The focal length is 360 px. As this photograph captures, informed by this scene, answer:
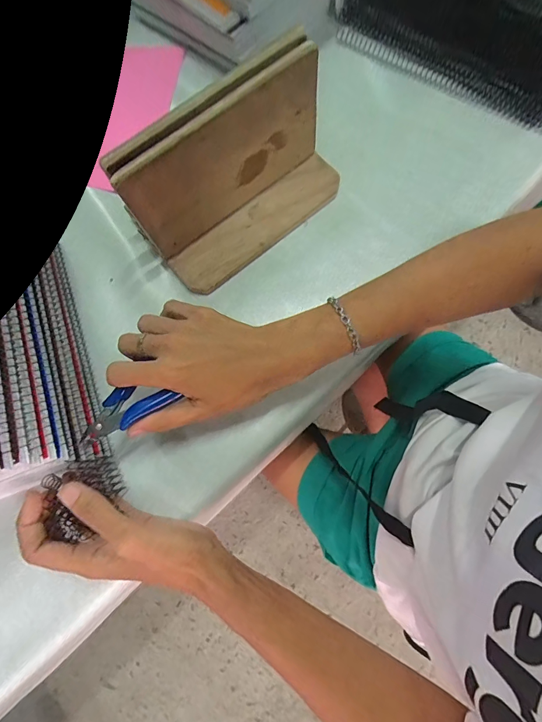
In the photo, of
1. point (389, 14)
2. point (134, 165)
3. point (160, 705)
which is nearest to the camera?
point (134, 165)

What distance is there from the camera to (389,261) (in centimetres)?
36.1

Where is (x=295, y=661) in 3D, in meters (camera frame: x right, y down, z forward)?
(0.017, 0.207, 0.251)

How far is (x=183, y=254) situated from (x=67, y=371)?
15.7 cm

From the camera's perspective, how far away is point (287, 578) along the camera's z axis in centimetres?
101.9

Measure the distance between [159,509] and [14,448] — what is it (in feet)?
0.434

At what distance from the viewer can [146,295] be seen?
0.371m

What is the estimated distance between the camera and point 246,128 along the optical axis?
307 mm

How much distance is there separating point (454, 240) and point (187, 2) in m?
0.393

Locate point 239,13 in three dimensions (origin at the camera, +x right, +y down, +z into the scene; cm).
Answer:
(-3.3, -36.1, 37.9)

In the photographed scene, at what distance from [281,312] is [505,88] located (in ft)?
1.138

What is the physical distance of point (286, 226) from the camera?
37.7 centimetres

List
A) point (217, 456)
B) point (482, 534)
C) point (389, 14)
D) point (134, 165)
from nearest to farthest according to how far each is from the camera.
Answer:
point (482, 534), point (134, 165), point (217, 456), point (389, 14)

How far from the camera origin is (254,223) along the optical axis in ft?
1.220

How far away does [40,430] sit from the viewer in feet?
0.848

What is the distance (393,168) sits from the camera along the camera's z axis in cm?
39.1

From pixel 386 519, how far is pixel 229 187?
0.365m

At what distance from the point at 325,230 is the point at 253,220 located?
0.075m

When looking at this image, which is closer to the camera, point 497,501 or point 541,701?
point 541,701

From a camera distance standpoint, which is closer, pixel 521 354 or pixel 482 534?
pixel 482 534

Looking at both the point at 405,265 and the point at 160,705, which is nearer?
the point at 405,265

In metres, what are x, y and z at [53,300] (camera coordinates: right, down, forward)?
(-0.198, -0.055, 0.332)

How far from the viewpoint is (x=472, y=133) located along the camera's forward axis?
38.4 cm
